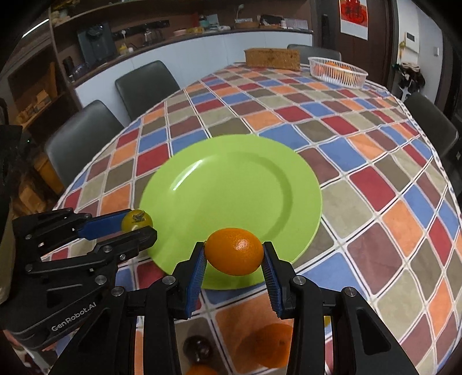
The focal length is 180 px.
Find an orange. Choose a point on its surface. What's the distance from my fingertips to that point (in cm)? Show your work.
Where the fingertips would meet: pixel (235, 247), depth ~ 12.9 cm
Orange: pixel (235, 251), depth ~ 10.5 cm
Ahead = object depth - fingertip depth = 10.5 - 12.9 = -2.4 cm
Right of the fingertips ~ 0.0 cm
Down from the fingertips ~ -0.5 cm
Total distance = sqrt(ahead**2 + right**2 + down**2) = sqrt((-2.4)**2 + 0.0**2 + (-0.5)**2) = 2.5 cm
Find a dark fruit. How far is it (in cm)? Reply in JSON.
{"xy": [199, 348], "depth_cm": 10.6}
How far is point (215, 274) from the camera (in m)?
0.149
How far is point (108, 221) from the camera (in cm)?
12.5
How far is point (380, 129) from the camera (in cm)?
28.9
